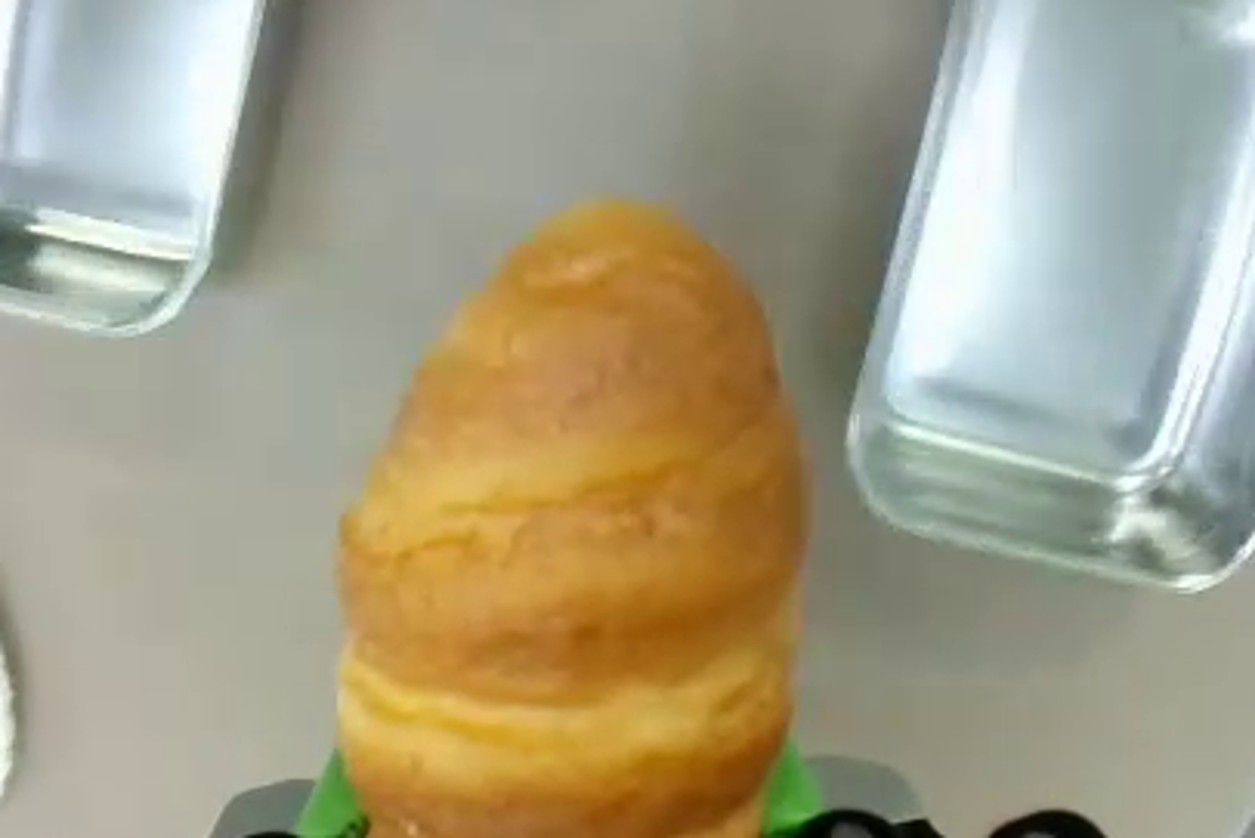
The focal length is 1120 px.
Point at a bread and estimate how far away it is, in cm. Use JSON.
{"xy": [573, 533], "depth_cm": 9.1}
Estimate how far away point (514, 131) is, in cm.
30.6
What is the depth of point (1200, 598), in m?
0.319
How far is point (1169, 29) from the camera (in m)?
0.264
